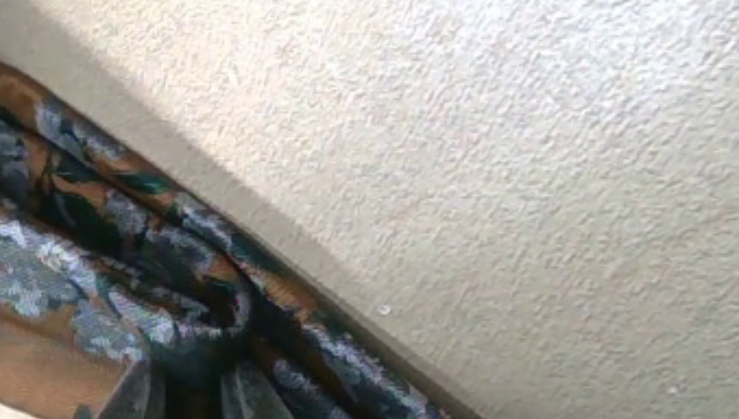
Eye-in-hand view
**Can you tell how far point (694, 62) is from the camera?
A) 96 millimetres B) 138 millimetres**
A

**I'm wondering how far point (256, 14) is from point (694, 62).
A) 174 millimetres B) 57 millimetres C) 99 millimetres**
B

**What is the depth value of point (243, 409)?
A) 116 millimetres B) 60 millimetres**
A

